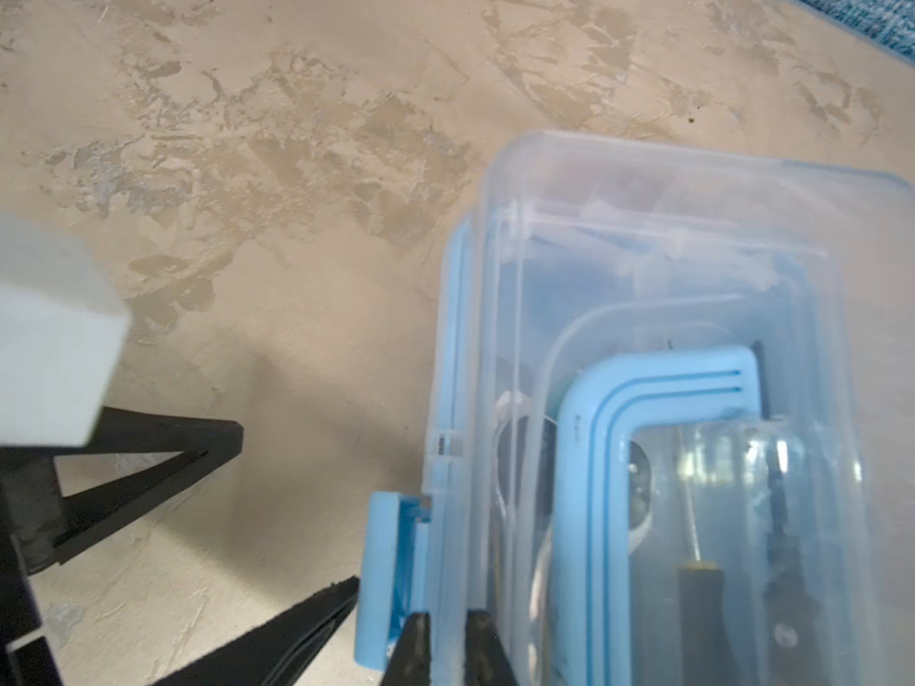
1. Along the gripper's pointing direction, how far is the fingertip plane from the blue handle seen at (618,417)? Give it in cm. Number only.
4.0
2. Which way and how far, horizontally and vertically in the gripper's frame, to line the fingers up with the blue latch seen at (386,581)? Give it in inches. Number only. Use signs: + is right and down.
-0.7, 1.0
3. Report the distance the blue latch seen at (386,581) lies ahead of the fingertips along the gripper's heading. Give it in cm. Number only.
3.9
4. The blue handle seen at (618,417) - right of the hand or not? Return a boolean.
True
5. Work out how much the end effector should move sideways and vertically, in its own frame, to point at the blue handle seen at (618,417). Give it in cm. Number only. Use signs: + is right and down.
4.5, -2.6
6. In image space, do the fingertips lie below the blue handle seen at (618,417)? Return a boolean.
True
